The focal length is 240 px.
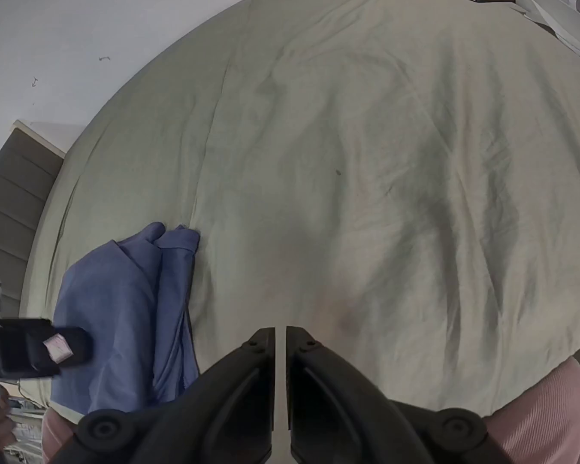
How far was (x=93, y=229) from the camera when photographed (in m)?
0.307

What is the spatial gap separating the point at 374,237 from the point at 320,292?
1.88 inches

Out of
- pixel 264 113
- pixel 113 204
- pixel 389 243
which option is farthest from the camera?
pixel 113 204

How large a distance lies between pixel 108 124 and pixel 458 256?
33.10 inches

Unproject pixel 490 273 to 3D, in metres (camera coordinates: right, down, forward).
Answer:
(0.115, 0.024, 0.109)

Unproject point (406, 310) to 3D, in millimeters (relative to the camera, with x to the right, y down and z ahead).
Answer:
(65, 44, 122)

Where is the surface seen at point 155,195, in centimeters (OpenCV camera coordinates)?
(-15.8, -4.4, 25.7)

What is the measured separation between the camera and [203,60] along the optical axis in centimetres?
40.5

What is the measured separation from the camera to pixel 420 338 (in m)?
0.113

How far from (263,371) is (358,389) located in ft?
0.112

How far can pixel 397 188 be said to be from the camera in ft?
0.495

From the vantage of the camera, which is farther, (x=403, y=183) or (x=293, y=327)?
(x=403, y=183)

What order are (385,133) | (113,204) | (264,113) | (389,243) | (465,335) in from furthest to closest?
(113,204) > (264,113) > (385,133) > (389,243) > (465,335)

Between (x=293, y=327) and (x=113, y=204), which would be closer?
(x=293, y=327)

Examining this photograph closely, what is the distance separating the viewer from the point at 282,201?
182mm

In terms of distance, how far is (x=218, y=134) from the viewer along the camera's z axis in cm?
24.9

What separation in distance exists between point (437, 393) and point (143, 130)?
0.516 m

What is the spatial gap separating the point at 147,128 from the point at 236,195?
306 millimetres

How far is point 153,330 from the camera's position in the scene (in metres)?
0.174

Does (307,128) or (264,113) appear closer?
(307,128)

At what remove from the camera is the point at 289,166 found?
0.192 metres

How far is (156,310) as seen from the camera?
0.597ft

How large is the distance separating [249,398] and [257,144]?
205 mm
